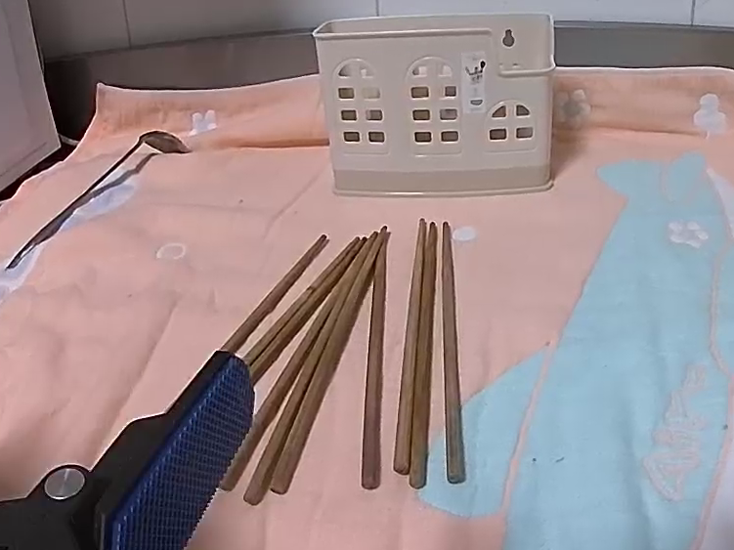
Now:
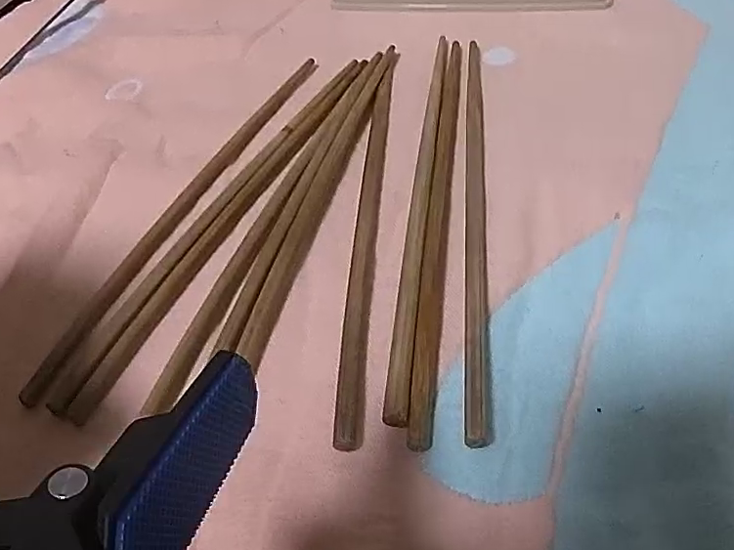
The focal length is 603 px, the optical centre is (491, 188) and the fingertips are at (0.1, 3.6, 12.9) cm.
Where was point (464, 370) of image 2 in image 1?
[446, 436]
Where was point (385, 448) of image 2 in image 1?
[395, 487]
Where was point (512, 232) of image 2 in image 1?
[474, 355]
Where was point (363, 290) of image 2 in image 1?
[375, 394]
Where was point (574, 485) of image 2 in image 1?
[518, 505]
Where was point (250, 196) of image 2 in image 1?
[288, 335]
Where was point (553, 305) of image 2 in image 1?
[502, 401]
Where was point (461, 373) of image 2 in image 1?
[444, 438]
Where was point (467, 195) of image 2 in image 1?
[444, 333]
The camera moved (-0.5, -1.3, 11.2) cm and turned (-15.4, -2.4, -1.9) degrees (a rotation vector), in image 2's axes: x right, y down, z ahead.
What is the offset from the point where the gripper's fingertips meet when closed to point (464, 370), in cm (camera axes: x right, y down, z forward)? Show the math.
In image 1: (446, 436)
Lens distortion: too large to triangulate
Estimated depth: about 18.9 cm
Right of the camera: about -0.9 cm
Down from the camera: about 5.9 cm
From the fingertips = (right, down, depth) - fingertips = (-0.9, 5.9, 18.9) - (0.1, 3.6, 12.9) = (-1.0, 2.3, 6.0) cm
Between the fingers? no
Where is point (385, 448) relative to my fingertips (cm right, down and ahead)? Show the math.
In image 1: (395, 487)
Lens distortion: too large to triangulate
Estimated depth: about 16.8 cm
Right of the camera: about -3.2 cm
Down from the camera: about 7.9 cm
From the fingertips = (right, down, depth) - fingertips = (-3.2, 7.9, 16.8) - (0.1, 3.6, 12.9) = (-3.3, 4.3, 3.9) cm
Between the fingers? no
